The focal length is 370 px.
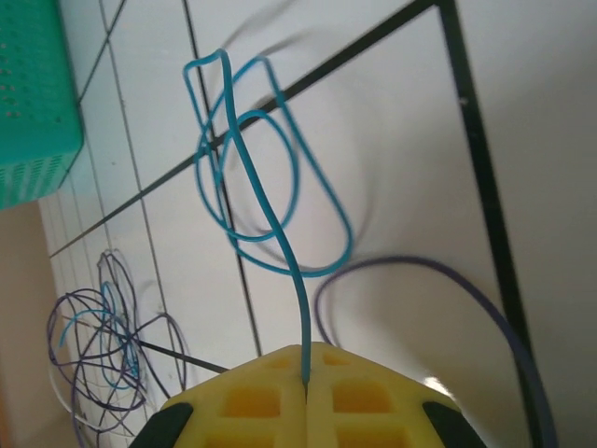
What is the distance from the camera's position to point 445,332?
85 millimetres

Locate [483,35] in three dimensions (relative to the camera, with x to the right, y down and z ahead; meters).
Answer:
(0.035, -0.037, 0.069)

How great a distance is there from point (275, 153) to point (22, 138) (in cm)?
25.0

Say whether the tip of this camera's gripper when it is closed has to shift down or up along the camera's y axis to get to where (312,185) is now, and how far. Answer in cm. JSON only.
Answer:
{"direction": "up", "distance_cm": 4.7}

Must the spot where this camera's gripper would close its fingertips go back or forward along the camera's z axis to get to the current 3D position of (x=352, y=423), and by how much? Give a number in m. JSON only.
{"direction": "back", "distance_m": 0.035}

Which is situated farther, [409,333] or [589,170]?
[409,333]

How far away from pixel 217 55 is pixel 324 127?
0.203 ft

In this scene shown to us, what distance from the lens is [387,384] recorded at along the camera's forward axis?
0.228 ft

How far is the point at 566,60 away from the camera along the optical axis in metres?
0.060

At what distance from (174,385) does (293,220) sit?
0.568 feet

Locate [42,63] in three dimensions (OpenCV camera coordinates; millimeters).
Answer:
(-199, -128, 284)

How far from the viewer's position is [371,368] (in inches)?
2.98

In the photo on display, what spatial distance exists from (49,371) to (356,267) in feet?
2.489

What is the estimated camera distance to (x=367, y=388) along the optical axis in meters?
0.070

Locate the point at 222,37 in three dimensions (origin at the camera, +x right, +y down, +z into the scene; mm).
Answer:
(-28, -69, 133)

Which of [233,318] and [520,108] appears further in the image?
[233,318]

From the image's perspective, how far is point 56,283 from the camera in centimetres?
59.6

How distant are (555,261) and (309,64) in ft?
0.255

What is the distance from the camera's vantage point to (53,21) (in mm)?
297

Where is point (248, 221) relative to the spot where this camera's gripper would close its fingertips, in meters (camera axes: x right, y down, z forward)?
(-0.021, -0.037, 0.046)

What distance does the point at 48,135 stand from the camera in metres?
0.284

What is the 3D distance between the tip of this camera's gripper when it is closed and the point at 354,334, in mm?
20

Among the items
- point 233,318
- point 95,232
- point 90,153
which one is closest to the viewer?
point 233,318

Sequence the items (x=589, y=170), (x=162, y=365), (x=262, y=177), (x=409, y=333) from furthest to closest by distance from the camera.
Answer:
(x=162, y=365) > (x=262, y=177) > (x=409, y=333) > (x=589, y=170)

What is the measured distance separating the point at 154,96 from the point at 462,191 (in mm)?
166

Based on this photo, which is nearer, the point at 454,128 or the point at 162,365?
the point at 454,128

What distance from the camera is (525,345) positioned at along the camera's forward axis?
72 mm
